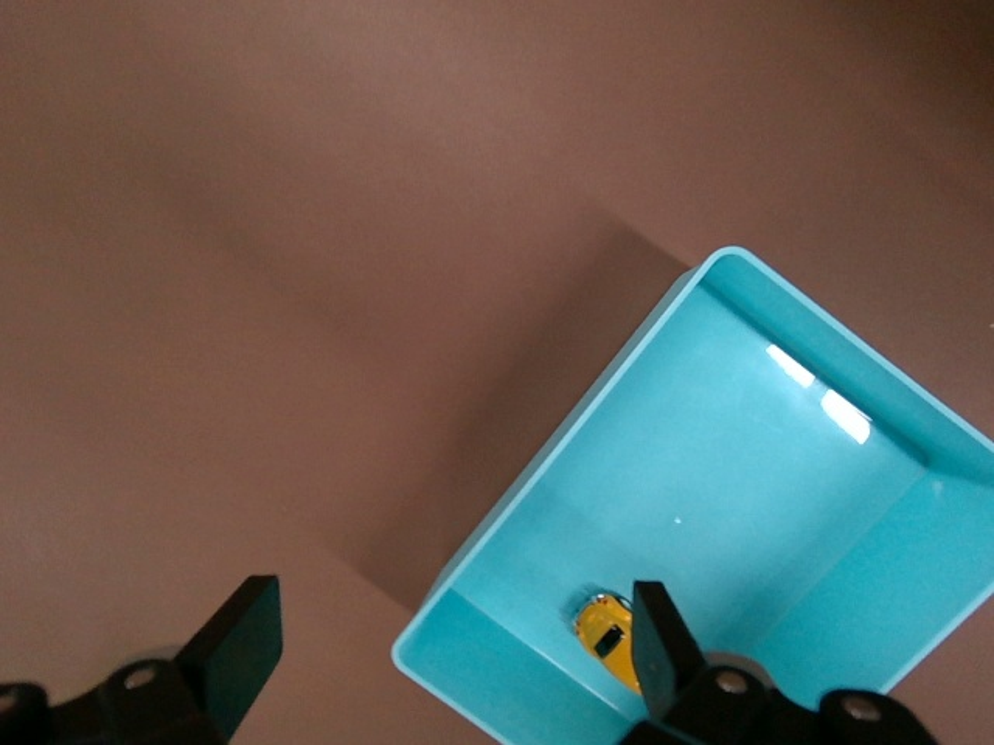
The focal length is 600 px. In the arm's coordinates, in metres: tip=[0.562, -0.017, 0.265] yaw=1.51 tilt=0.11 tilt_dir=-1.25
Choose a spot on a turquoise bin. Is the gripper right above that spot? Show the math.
Turquoise bin: at (750, 461)
Going straight down, the gripper lands at: (518, 400)
Error right in the picture ≈ 0.160 m
Error up in the picture ≈ -0.042 m
Picture right, in the arm's axes = (cos(yaw), sin(yaw)) = (cos(1.51), sin(1.51)) = (0.061, 0.998)
Picture up, in the arm's axes = (-sin(yaw), cos(yaw)) = (-0.998, 0.061)
Move = error right × picture right + error up × picture up = 0.160 × (0.061, 0.998) + (-0.042) × (-0.998, 0.061) = (0.052, 0.157) m
Goal = tip + move = (0.562, -0.017) + (0.052, 0.157) = (0.614, 0.140) m
Distance to move = √(0.052² + 0.157²) = 0.165 m
Lined up (within 0.02 m)? 0.165 ≥ 0.02, so no
